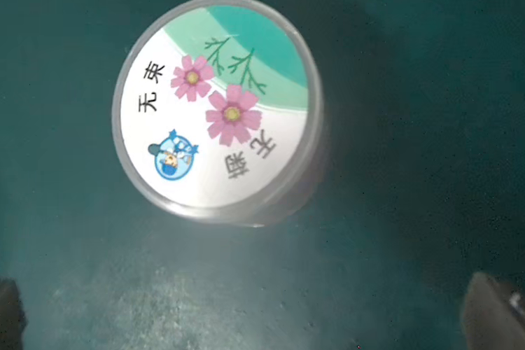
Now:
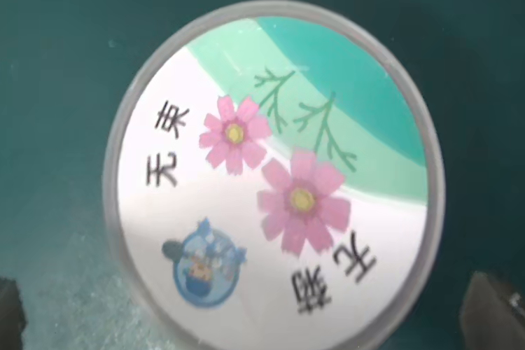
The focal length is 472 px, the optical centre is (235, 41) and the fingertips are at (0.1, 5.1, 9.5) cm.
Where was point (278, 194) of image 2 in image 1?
[218, 111]
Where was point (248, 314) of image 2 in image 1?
[199, 182]
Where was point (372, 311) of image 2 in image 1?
[273, 174]
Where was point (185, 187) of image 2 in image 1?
[162, 112]
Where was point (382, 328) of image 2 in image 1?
[279, 185]
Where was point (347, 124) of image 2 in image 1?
[261, 66]
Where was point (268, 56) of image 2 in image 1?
[213, 29]
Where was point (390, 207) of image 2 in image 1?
[285, 113]
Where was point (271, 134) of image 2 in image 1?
[214, 76]
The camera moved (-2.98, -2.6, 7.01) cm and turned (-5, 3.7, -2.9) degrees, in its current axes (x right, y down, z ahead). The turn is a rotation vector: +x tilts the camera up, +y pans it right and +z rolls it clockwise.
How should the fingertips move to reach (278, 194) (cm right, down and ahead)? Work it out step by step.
In image 1: (218, 111)
Lens distortion: small
Corrected for the turn = (218, 111) rotated by (5, -3.7, 2.9) degrees = (185, 68)
Disparity in y = 68 − 194 = -126 px
Pixels from centre = 68 − 41 = 27 px
Depth = (focal length × move down − pixels from centre × move ahead) ÷ disparity = (472 × (-2.6) − 27 × 7.01) ÷ (-126) = (-1227.2 − 189.27) ÷ (-126) = -1416.47 ÷ (-126) = 11.2 cm
Right of the camera ≈ 1.0 cm
Down from the camera ≈ 3.4 cm
Offset = (right, down, depth) − fingertips = (1.0, 3.4, 11.2) − (0.1, 5.1, 9.5) = (0.9, -1.7, 1.7) cm
Between the fingers? no
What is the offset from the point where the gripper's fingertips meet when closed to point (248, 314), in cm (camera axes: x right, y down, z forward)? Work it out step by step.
In image 1: (199, 182)
Lens distortion: small
Corrected for the turn = (199, 182) rotated by (5, -3.7, 2.9) degrees = (163, 136)
Disparity in y = 136 − 314 = -178 px
Pixels from centre = 136 − 41 = 95 px
Depth = (focal length × move down − pixels from centre × move ahead) ÷ disparity = (472 × (-2.6) − 95 × 7.01) ÷ (-178) = (-1227.2 − 665.95) ÷ (-178) = -1893.15 ÷ (-178) = 10.6 cm
Right of the camera ≈ 0.3 cm
Down from the camera ≈ 5.7 cm
Offset = (right, down, depth) − fingertips = (0.3, 5.7, 10.6) − (0.1, 5.1, 9.5) = (0.2, 0.6, 1.1) cm
Between the fingers? maybe
